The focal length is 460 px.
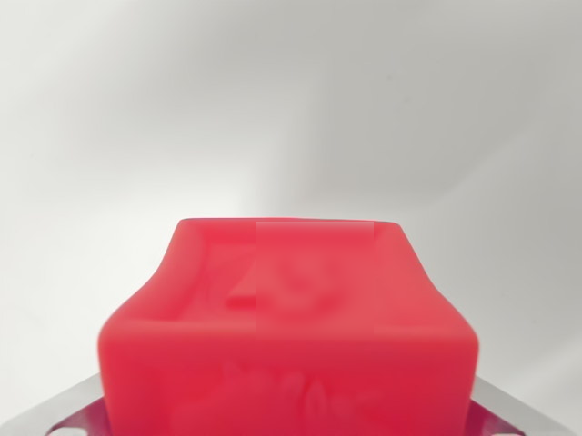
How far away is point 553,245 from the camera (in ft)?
0.642

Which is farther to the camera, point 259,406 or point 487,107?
point 487,107

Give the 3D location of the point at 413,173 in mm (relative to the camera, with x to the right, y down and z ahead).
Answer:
(47, -19, 187)

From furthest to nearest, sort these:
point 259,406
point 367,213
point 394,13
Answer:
point 367,213, point 394,13, point 259,406

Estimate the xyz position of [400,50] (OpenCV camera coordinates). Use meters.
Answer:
(0.039, -0.064, 0.174)

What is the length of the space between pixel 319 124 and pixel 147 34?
2.84 inches

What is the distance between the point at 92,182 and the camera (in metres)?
0.188

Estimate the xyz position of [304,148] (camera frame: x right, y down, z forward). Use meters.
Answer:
(0.002, -0.029, 0.184)

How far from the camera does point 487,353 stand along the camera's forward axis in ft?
0.689

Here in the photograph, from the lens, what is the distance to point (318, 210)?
191 millimetres

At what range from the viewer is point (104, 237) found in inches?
7.65

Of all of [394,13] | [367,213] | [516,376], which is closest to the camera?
[394,13]

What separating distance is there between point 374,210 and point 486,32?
78mm

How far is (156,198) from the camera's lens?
0.190 m

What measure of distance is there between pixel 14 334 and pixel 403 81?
0.655 feet

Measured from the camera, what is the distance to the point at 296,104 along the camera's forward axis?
0.588 feet

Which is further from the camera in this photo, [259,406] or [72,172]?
[72,172]

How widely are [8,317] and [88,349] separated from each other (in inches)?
1.46

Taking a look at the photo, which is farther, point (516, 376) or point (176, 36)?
point (516, 376)

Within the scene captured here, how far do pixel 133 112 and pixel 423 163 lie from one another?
0.116 m

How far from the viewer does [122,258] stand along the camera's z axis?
0.647 ft

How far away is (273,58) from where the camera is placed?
0.573 ft

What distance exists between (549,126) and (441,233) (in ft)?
0.192
